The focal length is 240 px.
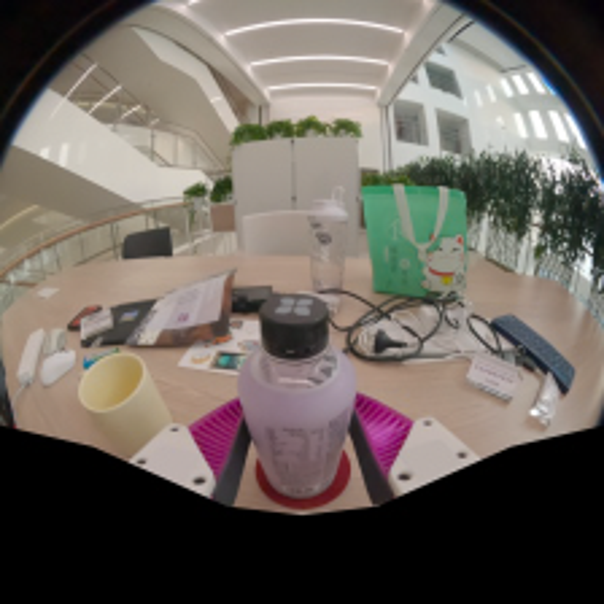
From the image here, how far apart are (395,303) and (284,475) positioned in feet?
1.466

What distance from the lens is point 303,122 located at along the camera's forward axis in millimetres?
2494

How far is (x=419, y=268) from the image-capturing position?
0.486 metres

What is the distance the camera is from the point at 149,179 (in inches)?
146.94

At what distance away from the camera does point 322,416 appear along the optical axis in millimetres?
92

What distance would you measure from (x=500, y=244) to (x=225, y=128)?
7512 millimetres

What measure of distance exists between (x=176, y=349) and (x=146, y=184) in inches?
204.98

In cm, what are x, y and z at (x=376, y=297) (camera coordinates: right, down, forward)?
(16.8, -0.6, 52.6)

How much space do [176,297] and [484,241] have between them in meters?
3.804

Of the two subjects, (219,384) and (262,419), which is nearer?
(262,419)

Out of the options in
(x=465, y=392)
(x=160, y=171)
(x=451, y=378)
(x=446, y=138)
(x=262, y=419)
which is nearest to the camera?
(x=262, y=419)

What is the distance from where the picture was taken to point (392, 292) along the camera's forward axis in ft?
1.755

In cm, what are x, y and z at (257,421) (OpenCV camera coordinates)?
(-2.1, 5.6, 9.7)

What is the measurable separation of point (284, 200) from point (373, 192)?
2.681 metres

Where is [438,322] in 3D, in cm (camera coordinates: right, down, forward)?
(23.7, 3.8, 36.6)

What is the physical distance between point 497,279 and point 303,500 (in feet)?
3.056

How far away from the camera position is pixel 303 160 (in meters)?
2.639

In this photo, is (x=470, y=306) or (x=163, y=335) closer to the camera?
(x=163, y=335)

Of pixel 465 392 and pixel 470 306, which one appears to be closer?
pixel 465 392

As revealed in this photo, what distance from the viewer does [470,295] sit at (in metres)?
0.531

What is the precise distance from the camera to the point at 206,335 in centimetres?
37.1

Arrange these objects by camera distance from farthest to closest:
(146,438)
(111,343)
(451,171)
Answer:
(451,171) > (111,343) > (146,438)

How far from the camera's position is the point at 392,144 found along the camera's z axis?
5521mm
